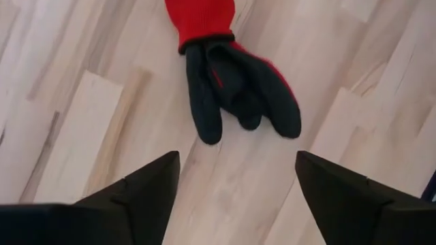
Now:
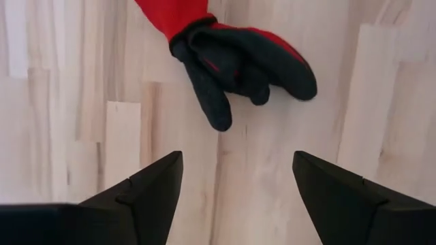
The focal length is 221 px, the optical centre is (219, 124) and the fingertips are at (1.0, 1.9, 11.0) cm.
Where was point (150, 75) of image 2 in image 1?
[144, 62]
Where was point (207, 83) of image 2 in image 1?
[206, 93]
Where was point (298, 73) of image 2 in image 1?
[291, 115]
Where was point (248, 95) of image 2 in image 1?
[239, 117]
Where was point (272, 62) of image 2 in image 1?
[273, 97]
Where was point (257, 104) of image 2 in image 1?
[246, 128]
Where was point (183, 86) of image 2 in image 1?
[175, 86]
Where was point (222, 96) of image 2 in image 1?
[217, 111]
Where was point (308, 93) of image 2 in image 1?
[292, 135]
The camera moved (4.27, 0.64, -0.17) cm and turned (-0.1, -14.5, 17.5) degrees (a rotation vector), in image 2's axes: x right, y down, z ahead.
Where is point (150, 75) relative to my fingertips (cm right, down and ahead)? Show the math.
Same point in image 1: (144, 62)
Lens distortion: small
Without the rotation = (144, 62) rotated by (0.1, 14.5, -17.5) degrees = (188, 81)
Disparity in x = 188 - 150 = 38 px
Pixels from centre = 188 - 219 = -31 px
Depth = (focal length * move right - pixels from centre * move ahead) / disparity = (221 * 4.27 - (-31) * (-0.17)) / 38 = (943.67 - 5.27) / 38 = 938.4 / 38 = 24.7 cm
Right of the camera = (x - centre x) * depth / focal length = (150 - 219) * 24.7 / 221 = -7.7 cm
Down from the camera = (y - centre y) * depth / focal length = (75 - 124) * 24.7 / 221 = -5.5 cm
From the fingertips = (right, down, depth) - fingertips = (-7.7, -5.5, 24.7) - (1.0, 1.9, 11.0) = (-8.7, -7.4, 13.7) cm
Between the fingers? no
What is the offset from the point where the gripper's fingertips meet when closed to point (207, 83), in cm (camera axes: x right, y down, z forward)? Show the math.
Same point in image 1: (206, 93)
Lens distortion: small
Without the rotation = (206, 93) rotated by (0.1, 14.5, -17.5) degrees = (253, 89)
Disparity in x = 253 - 207 = 46 px
Pixels from centre = 253 - 219 = 34 px
Depth = (focal length * move right - pixels from centre * move ahead) / disparity = (221 * 4.27 - 34 * (-0.17)) / 46 = (943.67 - (-5.78)) / 46 = 949.45 / 46 = 20.6 cm
Right of the camera = (x - centre x) * depth / focal length = (207 - 219) * 20.6 / 221 = -1.1 cm
Down from the camera = (y - centre y) * depth / focal length = (83 - 124) * 20.6 / 221 = -3.8 cm
From the fingertips = (right, down, depth) - fingertips = (-1.1, -3.8, 20.6) - (1.0, 1.9, 11.0) = (-2.1, -5.7, 9.6) cm
Between the fingers? no
